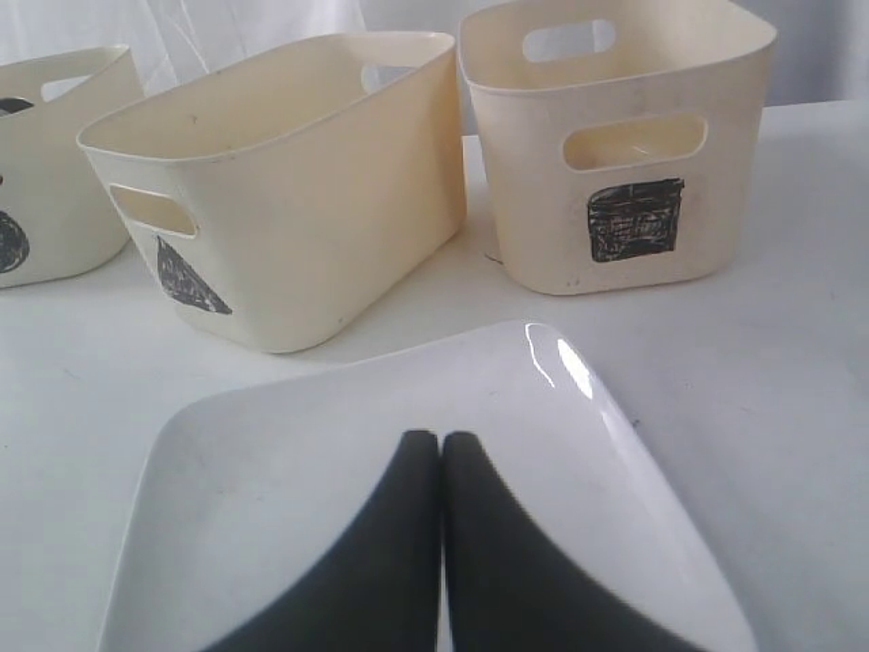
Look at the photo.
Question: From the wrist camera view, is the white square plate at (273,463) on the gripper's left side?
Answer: yes

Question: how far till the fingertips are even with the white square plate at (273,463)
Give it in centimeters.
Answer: 22 cm

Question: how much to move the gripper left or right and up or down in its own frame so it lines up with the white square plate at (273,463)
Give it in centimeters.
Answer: left 9 cm / down 14 cm

